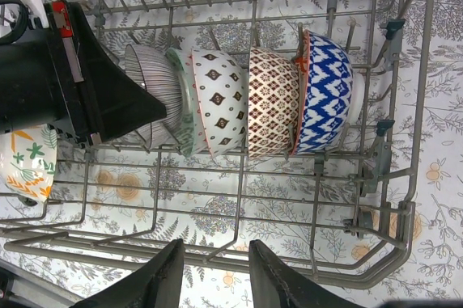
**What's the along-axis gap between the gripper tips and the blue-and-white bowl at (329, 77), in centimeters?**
15.8

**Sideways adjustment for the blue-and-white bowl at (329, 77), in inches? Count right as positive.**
3.6

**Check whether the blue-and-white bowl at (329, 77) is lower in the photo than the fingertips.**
no

